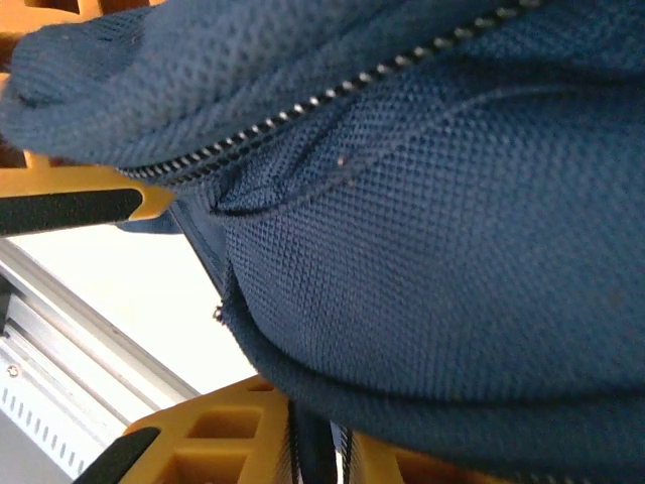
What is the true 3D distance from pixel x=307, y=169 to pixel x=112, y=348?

About 28.5 cm.

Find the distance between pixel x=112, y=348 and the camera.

Looks like 28.1 cm.

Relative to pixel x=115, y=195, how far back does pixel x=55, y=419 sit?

Something like 24.8 cm.

